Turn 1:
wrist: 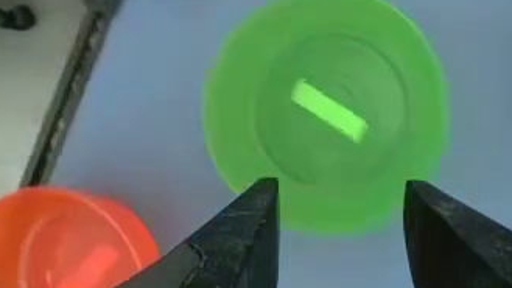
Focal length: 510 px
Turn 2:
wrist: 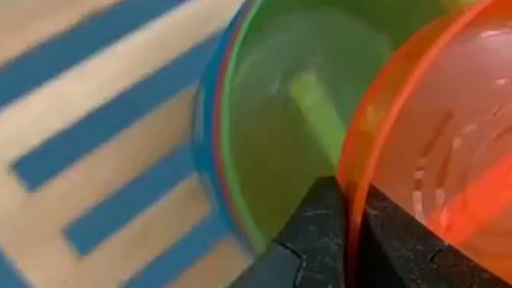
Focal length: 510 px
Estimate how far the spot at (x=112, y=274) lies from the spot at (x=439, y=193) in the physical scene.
About 11.0 cm
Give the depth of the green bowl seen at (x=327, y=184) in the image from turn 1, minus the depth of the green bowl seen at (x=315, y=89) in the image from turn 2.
8.7 cm
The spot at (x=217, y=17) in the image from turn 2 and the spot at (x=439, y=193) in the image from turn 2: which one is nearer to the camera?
The spot at (x=439, y=193) in the image from turn 2
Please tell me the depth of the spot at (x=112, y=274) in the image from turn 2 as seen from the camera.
About 17.6 cm
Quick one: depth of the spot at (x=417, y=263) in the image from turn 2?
About 6.8 cm
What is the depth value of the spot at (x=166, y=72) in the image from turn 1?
About 31.0 cm
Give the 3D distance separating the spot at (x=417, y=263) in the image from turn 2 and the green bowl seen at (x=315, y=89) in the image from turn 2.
About 12.3 cm
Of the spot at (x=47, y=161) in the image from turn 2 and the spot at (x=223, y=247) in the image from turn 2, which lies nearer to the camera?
The spot at (x=223, y=247) in the image from turn 2
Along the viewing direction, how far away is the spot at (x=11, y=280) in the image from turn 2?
About 31.5 cm
